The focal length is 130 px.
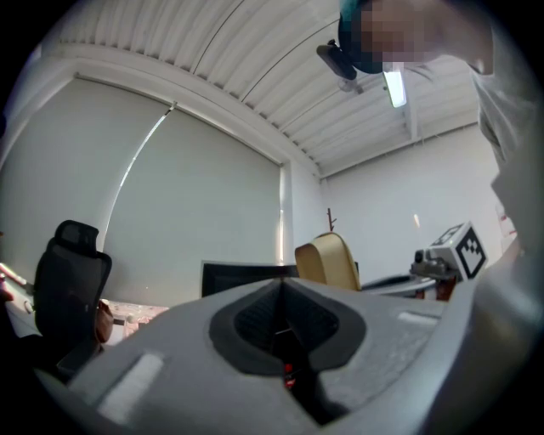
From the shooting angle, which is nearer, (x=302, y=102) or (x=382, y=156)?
(x=302, y=102)

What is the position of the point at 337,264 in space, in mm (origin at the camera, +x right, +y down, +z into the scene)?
(84, 67, 160)

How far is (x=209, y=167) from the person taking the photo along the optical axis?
1213 millimetres

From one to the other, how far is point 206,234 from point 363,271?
2278 mm

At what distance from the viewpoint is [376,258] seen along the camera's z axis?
1.67m

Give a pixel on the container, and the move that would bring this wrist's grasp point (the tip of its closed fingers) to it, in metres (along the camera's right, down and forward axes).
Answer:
(327, 262), offset (0.061, 0.009, 0.051)

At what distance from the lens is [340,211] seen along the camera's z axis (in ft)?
7.44

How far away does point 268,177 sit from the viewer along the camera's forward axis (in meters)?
1.82

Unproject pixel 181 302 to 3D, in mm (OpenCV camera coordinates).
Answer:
(-759, 692, 772)

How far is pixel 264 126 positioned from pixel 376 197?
2.13 metres

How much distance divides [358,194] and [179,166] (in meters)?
2.65

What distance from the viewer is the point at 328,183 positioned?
2570 millimetres

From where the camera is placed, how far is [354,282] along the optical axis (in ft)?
0.49

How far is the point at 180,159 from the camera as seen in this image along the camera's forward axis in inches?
39.53

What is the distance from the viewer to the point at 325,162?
2406mm

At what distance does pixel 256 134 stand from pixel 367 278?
2.71m

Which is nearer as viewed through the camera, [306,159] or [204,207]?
[204,207]

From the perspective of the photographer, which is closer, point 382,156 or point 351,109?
point 351,109
